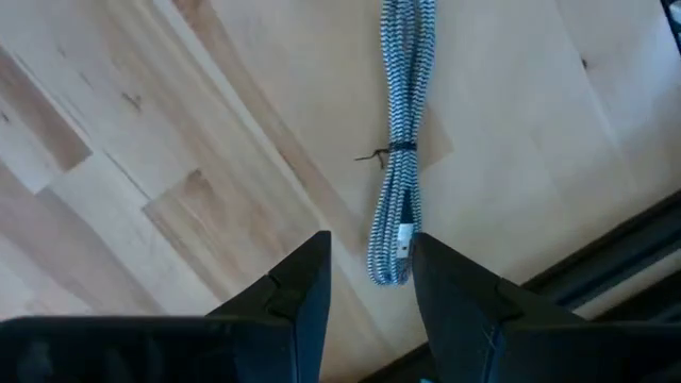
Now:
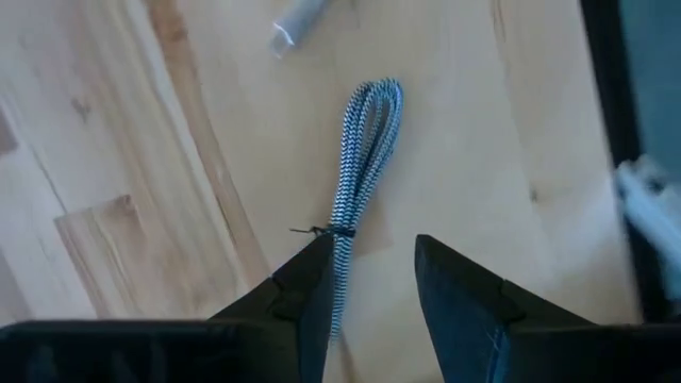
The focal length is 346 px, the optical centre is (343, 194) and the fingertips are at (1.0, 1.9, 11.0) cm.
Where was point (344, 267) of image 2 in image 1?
[414, 181]
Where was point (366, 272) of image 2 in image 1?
[436, 181]
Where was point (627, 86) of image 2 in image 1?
out of view
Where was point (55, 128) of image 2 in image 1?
[117, 125]
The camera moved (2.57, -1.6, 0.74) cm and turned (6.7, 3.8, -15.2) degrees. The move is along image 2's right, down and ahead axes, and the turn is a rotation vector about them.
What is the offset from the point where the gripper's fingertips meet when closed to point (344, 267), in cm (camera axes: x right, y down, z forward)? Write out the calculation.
Same point in image 1: (414, 181)
Lens distortion: small
With the camera's turn undone = (414, 181) rotated by (-6.7, -3.8, 15.2) degrees = (387, 237)
Parallax in x = 387 - 344 = 43 px
Pixels from centre = 387 - 343 = 44 px
Depth = (focal length × move right - pixels from centre × move ahead) / parallax = (346 × 2.57 - 44 × 0.74) / 43 = (889.22 - 32.56) / 43 = 856.66 / 43 = 19.9 cm
Right of the camera = (x - centre x) × depth / focal length = (344 - 343) × 19.9 / 346 = 0.1 cm
Down from the camera = (y - centre y) × depth / focal length = (267 - 194) × 19.9 / 346 = 4.2 cm
From the fingertips = (right, down, depth) - fingertips = (0.1, 4.2, 19.9) - (1.0, 1.9, 11.0) = (-0.9, 2.3, 8.9) cm
Between the fingers? no
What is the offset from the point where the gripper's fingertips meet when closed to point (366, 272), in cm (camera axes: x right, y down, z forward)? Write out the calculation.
Same point in image 1: (436, 181)
Lens distortion: small
With the camera's turn undone = (436, 181) rotated by (-6.7, -3.8, 15.2) degrees = (407, 243)
Parallax in x = 407 - 366 = 41 px
Pixels from centre = 407 - 343 = 64 px
Depth = (focal length × move right - pixels from centre × move ahead) / parallax = (346 × 2.57 - 64 × 0.74) / 41 = (889.22 - 47.36) / 41 = 841.86 / 41 = 20.5 cm
Right of the camera = (x - centre x) × depth / focal length = (366 - 343) × 20.5 / 346 = 1.4 cm
Down from the camera = (y - centre y) × depth / focal length = (272 - 194) × 20.5 / 346 = 4.6 cm
From the fingertips = (right, down, depth) - fingertips = (1.4, 4.6, 20.5) - (1.0, 1.9, 11.0) = (0.4, 2.7, 9.5) cm
Between the fingers? no
